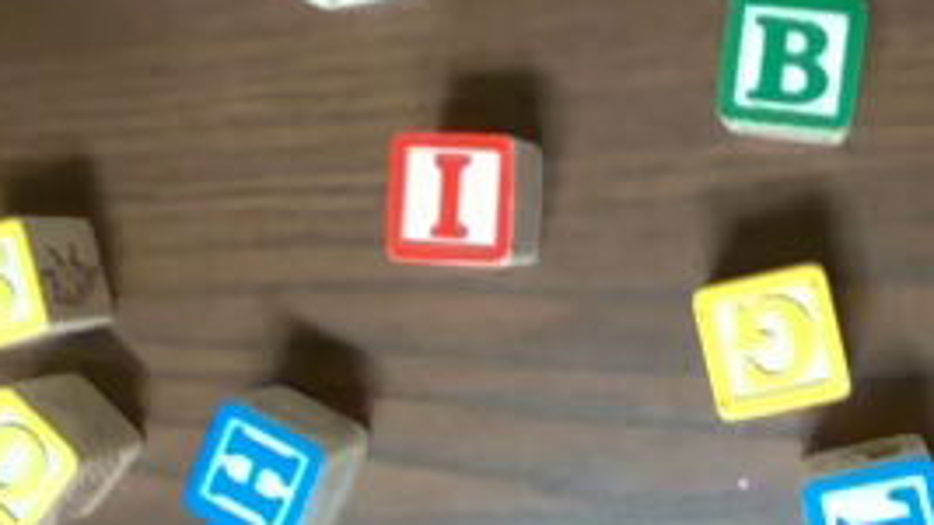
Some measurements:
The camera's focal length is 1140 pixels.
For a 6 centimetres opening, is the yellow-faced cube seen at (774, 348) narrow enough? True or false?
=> true
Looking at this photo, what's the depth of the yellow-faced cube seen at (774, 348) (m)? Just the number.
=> 0.255
